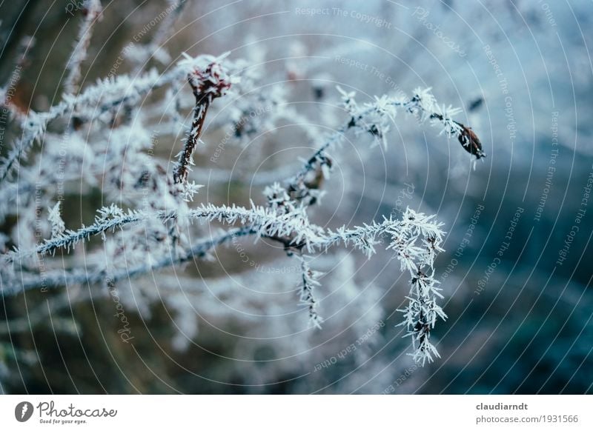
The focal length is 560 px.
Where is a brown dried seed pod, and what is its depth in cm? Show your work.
Pixel: (471, 141)
Endpoints: (456, 121), (481, 157)
Size in pixels = sqrt((481 - 456)^2 + (157 - 121)^2) = 44 px
Actual size: about 1.2 cm
Distance from the camera = focal length * actual size / size in pixels = 560 * 1.2 / 44 = 15.3 cm
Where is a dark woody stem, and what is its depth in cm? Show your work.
Pixel: (192, 137)
Endpoints: (179, 183), (203, 95)
Size in pixels = sqrt((203 - 179)^2 + (183 - 95)^2) = 91 px
Actual size: about 2.5 cm
Distance from the camera = focal length * actual size / size in pixels = 560 * 2.5 / 91 = 15.4 cm
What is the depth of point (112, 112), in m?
0.179
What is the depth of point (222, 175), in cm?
20.9
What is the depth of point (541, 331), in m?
0.214
